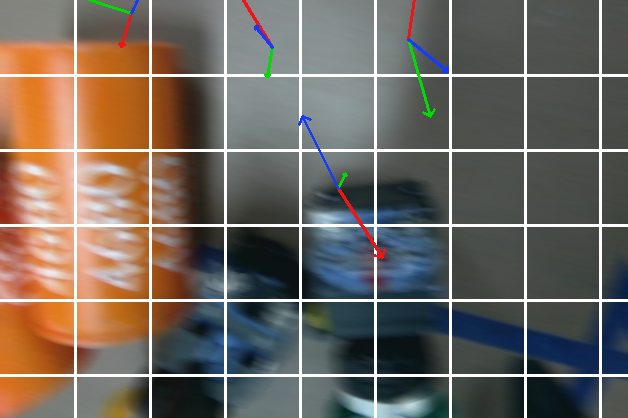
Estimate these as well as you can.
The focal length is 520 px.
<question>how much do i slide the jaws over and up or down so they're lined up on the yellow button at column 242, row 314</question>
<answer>35 mm to the left, then 21 mm up</answer>
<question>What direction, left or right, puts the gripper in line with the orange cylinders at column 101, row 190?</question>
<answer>Left</answer>
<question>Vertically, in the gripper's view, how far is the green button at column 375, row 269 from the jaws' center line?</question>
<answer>34 mm up</answer>
